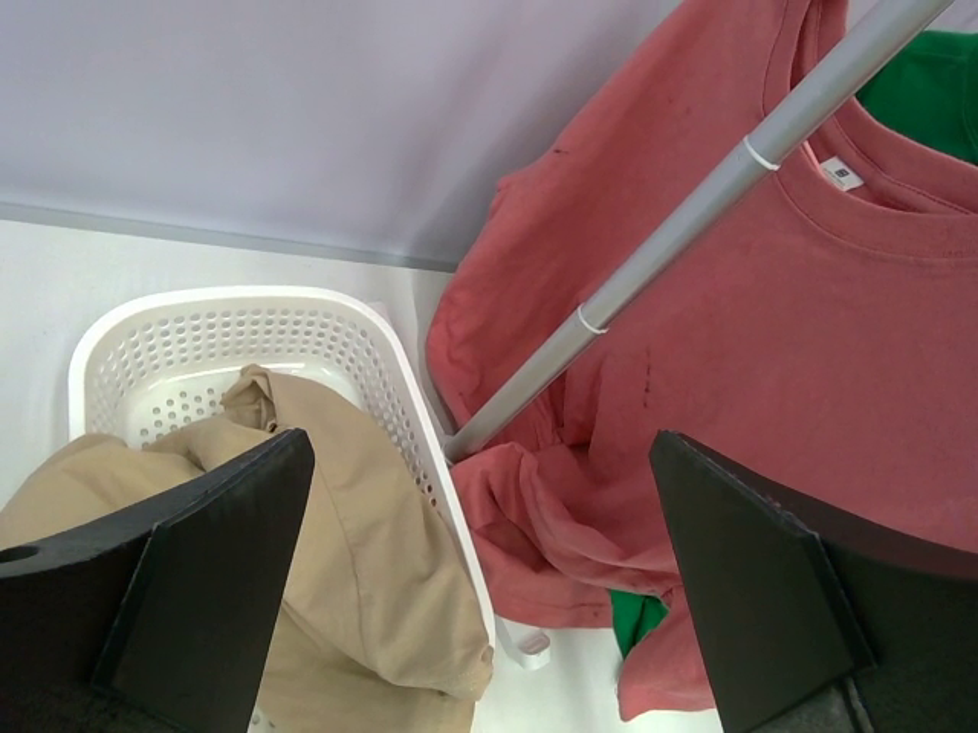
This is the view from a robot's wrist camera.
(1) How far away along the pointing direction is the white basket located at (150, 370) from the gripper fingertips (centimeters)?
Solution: About 22 centimeters along the axis.
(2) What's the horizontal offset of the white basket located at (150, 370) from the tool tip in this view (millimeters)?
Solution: About 272 millimeters left, I think.
